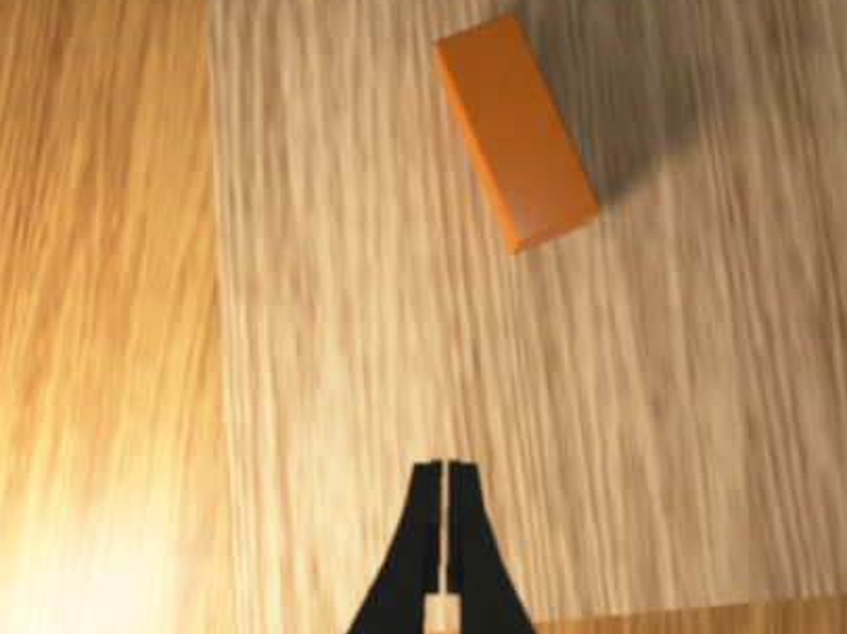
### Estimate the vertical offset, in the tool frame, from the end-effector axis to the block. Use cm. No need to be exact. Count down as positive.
-3

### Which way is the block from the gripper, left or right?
right

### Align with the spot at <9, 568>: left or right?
left

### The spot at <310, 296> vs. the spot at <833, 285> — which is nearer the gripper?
spot at <310, 296>

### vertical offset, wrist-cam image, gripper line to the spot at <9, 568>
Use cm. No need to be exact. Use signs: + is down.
21

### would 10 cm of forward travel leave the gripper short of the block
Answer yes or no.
Yes.

